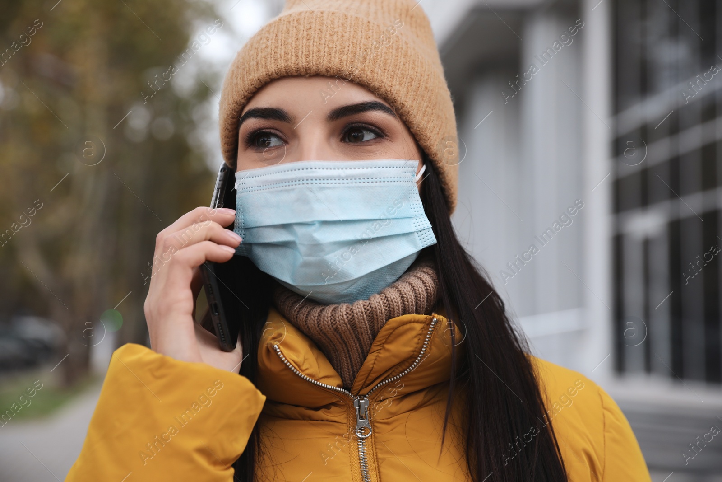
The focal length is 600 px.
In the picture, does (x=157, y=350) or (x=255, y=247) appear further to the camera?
(x=255, y=247)

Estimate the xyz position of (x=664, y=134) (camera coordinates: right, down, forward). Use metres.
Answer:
(4.27, -1.49, 8.52)

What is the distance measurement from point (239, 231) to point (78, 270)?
18.5 meters

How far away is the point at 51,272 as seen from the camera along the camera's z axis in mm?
18844

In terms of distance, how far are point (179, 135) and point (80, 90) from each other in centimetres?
234

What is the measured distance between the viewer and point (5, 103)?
40.0 feet

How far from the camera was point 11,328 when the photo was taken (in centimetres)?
3372

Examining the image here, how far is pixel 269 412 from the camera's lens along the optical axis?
182 cm

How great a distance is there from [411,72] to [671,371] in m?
7.76

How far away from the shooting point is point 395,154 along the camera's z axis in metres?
2.02

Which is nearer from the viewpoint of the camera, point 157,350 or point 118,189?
point 157,350

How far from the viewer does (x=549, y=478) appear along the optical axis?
1686 millimetres

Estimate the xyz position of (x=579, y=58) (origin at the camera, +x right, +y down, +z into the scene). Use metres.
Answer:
(3.48, -2.90, 9.62)

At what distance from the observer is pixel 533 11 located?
9523 millimetres

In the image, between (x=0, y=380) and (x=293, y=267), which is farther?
(x=0, y=380)

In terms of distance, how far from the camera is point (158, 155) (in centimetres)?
1495

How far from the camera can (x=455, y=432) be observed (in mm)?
1782

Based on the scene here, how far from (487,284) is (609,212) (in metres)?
8.00

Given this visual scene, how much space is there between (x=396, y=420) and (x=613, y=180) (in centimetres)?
842

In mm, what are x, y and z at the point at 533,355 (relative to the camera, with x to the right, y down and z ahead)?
(604, 399, 2115)

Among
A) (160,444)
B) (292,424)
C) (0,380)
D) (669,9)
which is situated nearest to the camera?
(160,444)

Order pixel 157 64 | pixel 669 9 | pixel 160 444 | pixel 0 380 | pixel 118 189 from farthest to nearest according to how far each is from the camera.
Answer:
pixel 0 380, pixel 118 189, pixel 157 64, pixel 669 9, pixel 160 444

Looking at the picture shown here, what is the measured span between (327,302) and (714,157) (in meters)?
7.33
